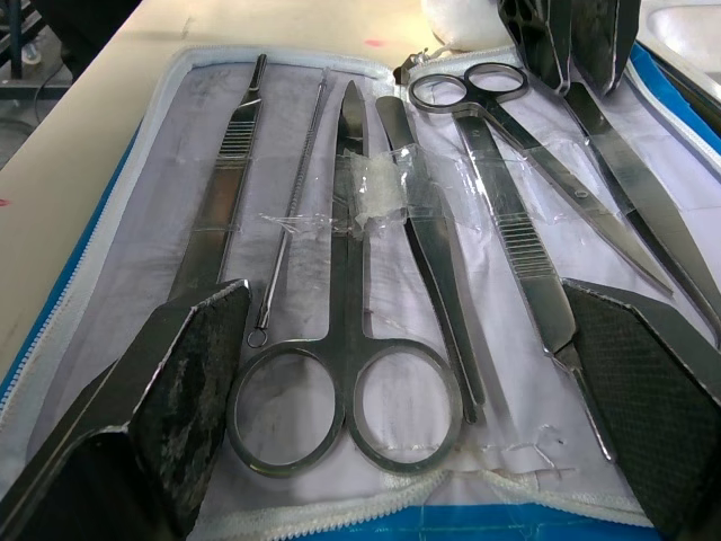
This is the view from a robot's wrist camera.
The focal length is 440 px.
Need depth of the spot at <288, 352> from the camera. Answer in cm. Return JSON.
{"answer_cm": 9.3}
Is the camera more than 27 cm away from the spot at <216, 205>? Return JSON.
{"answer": false}
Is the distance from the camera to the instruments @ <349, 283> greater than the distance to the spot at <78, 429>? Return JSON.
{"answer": true}
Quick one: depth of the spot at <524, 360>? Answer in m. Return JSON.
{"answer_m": 0.093}
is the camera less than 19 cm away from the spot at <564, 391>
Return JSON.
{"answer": true}
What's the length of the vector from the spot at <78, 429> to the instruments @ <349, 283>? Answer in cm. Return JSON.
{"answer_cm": 6.1}
